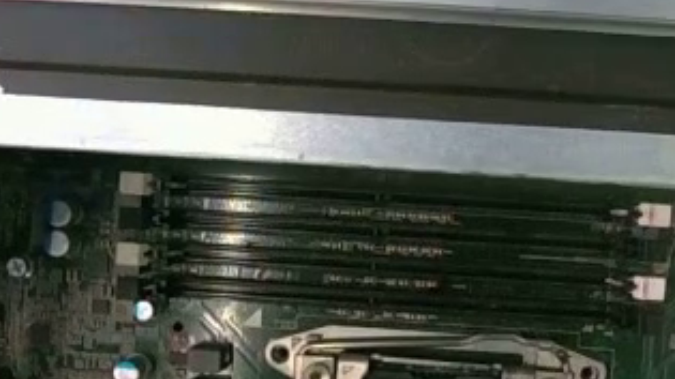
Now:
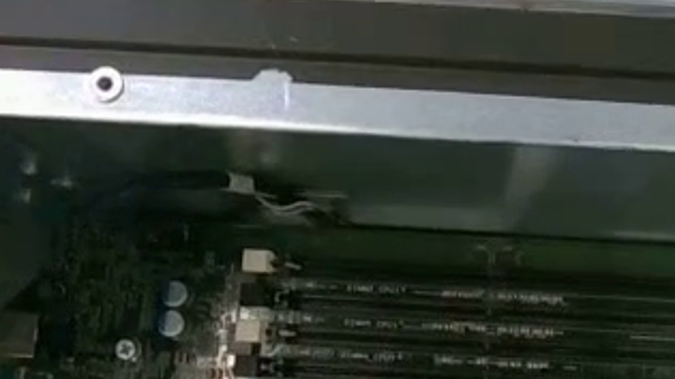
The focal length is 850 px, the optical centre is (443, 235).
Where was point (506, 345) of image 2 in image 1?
[394, 265]
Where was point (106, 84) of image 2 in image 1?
out of view
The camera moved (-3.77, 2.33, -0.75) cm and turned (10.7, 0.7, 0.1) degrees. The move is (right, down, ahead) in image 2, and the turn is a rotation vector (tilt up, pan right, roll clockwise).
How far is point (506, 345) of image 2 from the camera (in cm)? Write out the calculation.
In image 1: (394, 265)
Lens distortion: small
Corrected for the turn = (394, 265) rotated by (-10.7, -0.7, -0.1) degrees = (382, 427)
Parallax in x = 382 - 506 = -124 px
Pixels from centre = 382 - 443 = -61 px
Depth = (focal length · move right - pixels from centre · move ahead) / parallax = (850 · (-3.77) - (-61) · (-0.75)) / (-124) = (-3204.5 - 45.75) / (-124) = -3250.25 / (-124) = 26.2 cm
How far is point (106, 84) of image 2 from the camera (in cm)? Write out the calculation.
In image 1: out of view, so can't triangulate
Depth ≈ 11.8 cm
